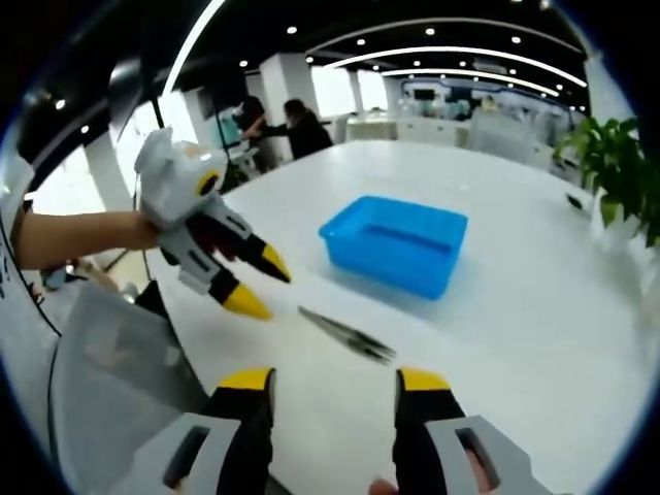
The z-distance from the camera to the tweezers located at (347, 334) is 21.7cm.
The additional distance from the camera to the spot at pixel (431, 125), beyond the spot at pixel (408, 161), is 135.7cm.
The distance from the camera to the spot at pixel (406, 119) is 218.9cm.
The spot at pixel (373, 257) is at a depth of 24.6cm.
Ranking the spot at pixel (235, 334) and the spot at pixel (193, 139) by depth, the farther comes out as the spot at pixel (193, 139).
